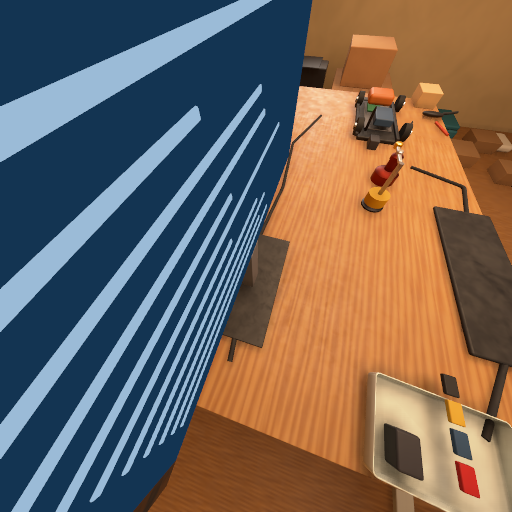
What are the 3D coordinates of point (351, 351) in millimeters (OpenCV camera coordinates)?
(284, 284, 543)

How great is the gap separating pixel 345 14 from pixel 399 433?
12.332 ft

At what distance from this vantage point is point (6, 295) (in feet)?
0.173

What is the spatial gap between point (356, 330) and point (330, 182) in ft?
2.316

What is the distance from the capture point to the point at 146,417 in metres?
0.151

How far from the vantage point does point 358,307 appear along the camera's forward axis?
608 millimetres

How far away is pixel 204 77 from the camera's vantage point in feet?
0.374

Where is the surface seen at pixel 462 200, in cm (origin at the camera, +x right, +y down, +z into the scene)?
(96.9, -26.1, 85.8)

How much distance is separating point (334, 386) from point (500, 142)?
11.972 feet

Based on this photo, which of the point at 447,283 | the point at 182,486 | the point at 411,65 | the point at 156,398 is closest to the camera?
the point at 156,398

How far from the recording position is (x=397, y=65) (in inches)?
92.77

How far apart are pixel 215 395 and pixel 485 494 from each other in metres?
0.634

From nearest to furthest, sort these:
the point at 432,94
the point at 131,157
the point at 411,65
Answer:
the point at 131,157 < the point at 432,94 < the point at 411,65

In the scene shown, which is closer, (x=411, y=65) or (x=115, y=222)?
(x=115, y=222)

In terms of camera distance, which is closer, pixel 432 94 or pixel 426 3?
pixel 432 94

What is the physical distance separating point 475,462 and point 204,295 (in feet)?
2.449

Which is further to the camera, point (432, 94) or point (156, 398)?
point (432, 94)

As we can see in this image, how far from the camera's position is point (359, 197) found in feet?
2.860

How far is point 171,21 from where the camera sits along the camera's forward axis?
0.272ft

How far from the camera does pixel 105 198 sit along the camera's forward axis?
7.3 cm

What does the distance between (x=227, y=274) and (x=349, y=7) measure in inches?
141.99

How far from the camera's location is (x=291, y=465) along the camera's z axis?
93.7 centimetres

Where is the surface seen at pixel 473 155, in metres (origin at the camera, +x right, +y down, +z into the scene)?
(2.464, -1.139, 2.070)
